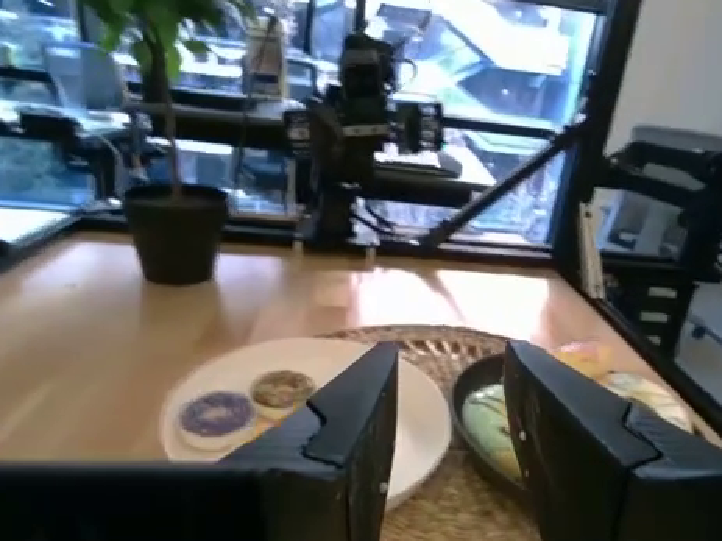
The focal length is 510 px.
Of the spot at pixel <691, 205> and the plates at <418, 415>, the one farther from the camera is the spot at pixel <691, 205>.
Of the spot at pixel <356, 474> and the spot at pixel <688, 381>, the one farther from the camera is the spot at pixel <688, 381>.
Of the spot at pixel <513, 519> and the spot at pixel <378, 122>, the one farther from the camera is the spot at pixel <378, 122>.
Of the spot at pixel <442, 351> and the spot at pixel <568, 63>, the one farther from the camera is the spot at pixel <568, 63>.
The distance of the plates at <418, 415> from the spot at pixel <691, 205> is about 23.6 inches.
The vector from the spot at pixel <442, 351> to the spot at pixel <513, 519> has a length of 7.8 inches.
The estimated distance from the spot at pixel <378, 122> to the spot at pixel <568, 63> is 119.9 inches.
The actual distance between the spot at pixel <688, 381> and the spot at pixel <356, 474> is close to 19.8 inches.
